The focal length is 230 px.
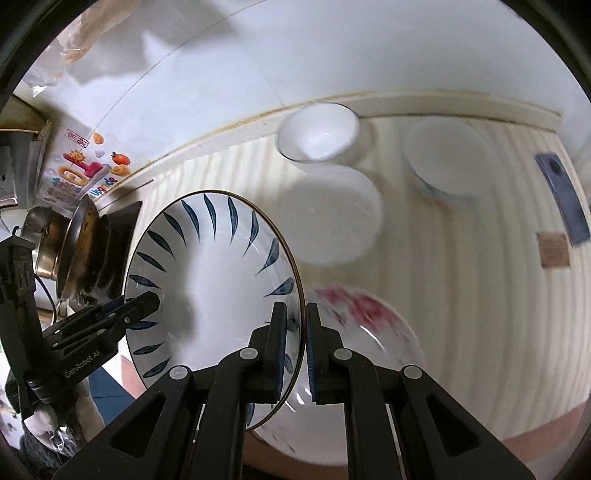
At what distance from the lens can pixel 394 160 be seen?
27.1 cm

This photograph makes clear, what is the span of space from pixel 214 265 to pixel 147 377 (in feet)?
0.393

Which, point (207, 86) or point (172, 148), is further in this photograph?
point (172, 148)

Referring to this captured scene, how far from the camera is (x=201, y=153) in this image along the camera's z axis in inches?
16.65

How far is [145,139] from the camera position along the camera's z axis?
1.227 feet

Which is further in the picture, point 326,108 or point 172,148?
point 172,148

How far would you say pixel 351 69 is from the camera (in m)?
0.234

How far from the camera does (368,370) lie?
0.065m

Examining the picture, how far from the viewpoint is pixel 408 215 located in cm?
24.7

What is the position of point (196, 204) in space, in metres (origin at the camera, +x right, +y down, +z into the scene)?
(-0.074, -0.034, 0.158)

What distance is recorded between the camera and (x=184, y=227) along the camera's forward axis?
16.4cm

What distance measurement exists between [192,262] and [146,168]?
0.490 metres

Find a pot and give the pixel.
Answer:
(55,240)

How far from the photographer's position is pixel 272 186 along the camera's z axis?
337mm

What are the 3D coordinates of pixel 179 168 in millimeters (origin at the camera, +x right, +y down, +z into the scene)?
(-269, -191, 459)

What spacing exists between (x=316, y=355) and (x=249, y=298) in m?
0.078

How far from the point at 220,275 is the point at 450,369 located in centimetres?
25.4

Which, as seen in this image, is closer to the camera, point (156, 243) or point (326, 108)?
point (156, 243)
